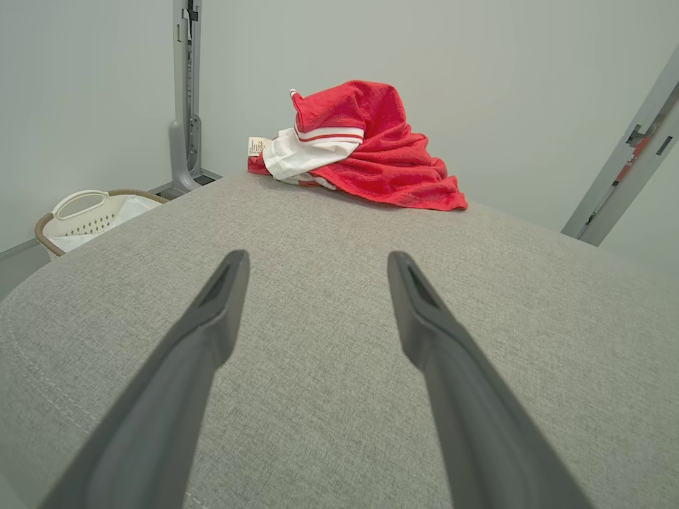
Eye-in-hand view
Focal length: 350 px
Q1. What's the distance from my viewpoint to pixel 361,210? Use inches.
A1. 15.4 in

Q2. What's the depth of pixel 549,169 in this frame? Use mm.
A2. 712 mm

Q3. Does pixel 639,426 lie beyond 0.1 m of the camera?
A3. Yep

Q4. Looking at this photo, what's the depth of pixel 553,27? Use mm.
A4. 602 mm

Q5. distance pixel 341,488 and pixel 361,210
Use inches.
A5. 10.7 in

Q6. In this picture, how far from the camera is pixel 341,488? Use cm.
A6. 18.2 cm

